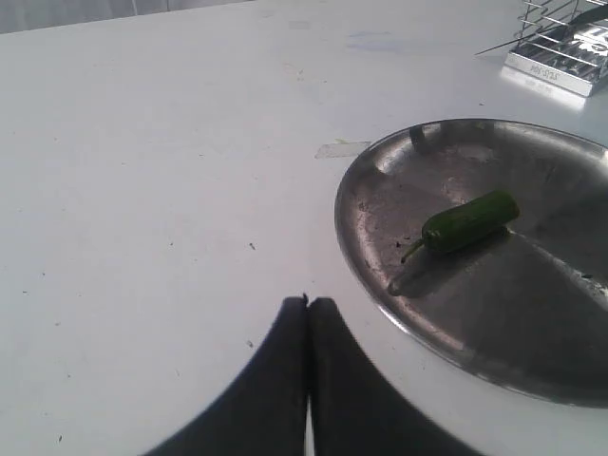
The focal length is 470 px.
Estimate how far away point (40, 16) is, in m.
0.62
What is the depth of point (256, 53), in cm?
55.0
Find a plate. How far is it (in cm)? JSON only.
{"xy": [475, 314], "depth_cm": 26.5}
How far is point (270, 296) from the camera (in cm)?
27.3
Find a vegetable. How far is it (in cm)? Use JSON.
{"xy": [465, 221], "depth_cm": 29.8}
